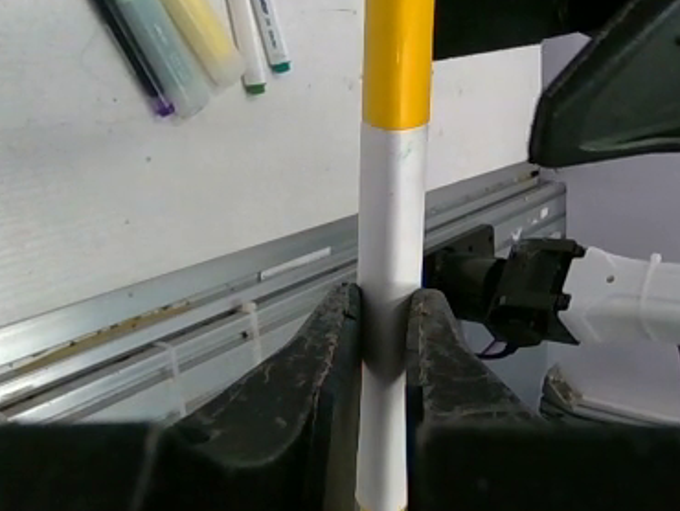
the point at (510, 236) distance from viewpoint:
796 mm.
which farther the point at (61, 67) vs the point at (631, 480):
The point at (61, 67).
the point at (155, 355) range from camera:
451 mm.
